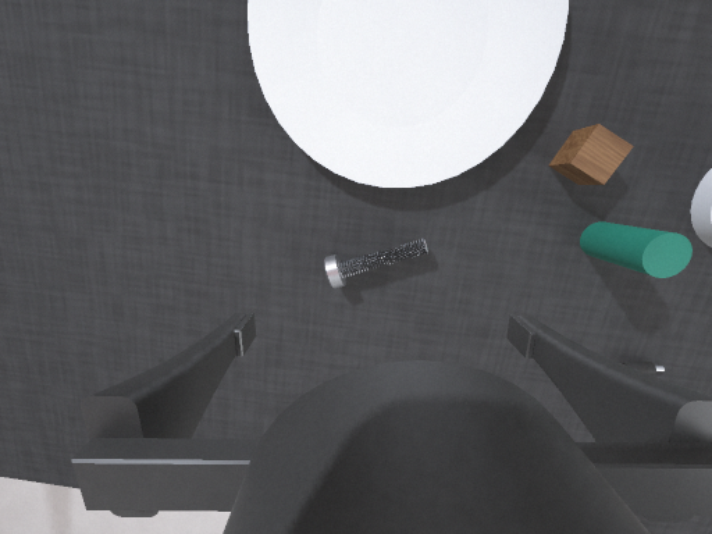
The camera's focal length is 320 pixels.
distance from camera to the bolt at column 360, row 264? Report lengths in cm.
28.4 centimeters
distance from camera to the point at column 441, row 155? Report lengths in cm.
26.1 centimeters
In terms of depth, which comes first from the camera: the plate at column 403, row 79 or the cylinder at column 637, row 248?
The cylinder
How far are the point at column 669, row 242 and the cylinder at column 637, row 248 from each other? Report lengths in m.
0.017 meters
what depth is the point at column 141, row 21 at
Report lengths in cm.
26.4 centimeters
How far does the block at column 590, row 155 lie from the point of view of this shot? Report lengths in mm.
239 millimeters
